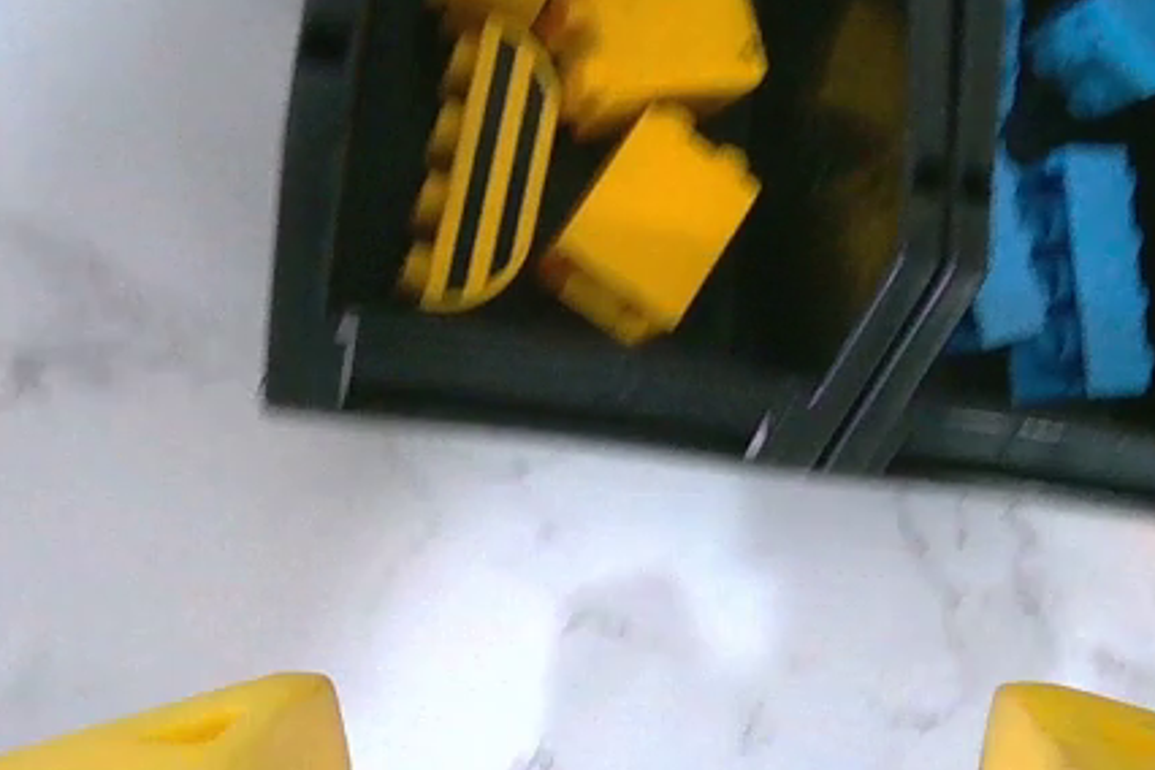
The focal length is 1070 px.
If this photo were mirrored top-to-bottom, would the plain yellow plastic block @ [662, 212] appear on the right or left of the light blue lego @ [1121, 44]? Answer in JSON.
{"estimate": "left"}

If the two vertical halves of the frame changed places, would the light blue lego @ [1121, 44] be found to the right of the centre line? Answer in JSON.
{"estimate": "no"}

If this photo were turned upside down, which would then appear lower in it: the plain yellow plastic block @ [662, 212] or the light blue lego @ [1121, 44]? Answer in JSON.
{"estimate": "the light blue lego"}

